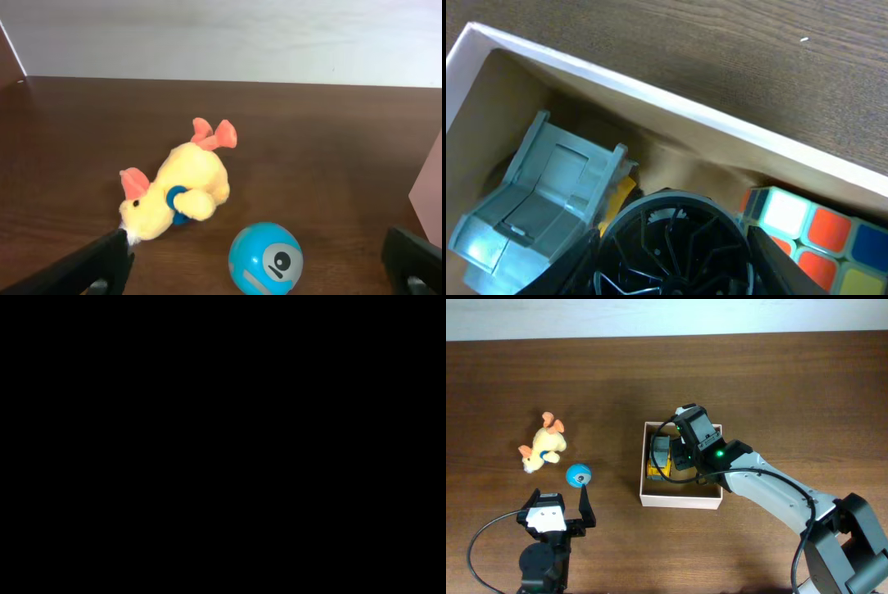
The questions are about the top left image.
Question: the move, not forward, that aims the claw at the blue ball at [265, 258]?
(1) right 0.5 centimetres; down 8.0 centimetres (2) right 0.5 centimetres; up 8.0 centimetres
Answer: 1

Question: To grab the yellow plush duck at [174, 192], do I steer left or right?
(1) right (2) left
Answer: 2

Question: Along the gripper's forward direction, how far do the fingertips have left to the yellow plush duck at [174, 192]?
(1) 13.3 centimetres (2) 29.1 centimetres (3) 19.7 centimetres
Answer: 1

Question: How far past the fingertips, in the pointing direction, is the blue ball at [265, 258]?
(1) 1.1 centimetres (2) 2.0 centimetres (3) 3.5 centimetres (4) 6.3 centimetres
Answer: 4

